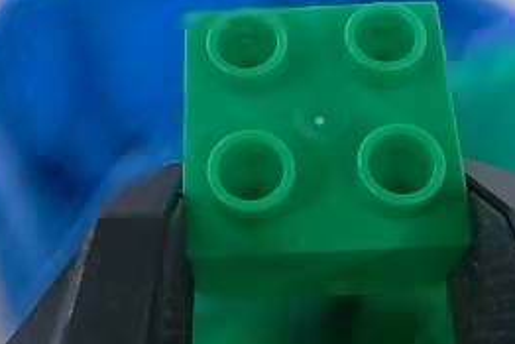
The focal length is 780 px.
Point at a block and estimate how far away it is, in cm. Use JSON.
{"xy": [321, 142], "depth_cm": 9.1}
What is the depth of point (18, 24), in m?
0.266
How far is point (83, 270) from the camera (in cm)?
6.8
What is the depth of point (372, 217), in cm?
8.6
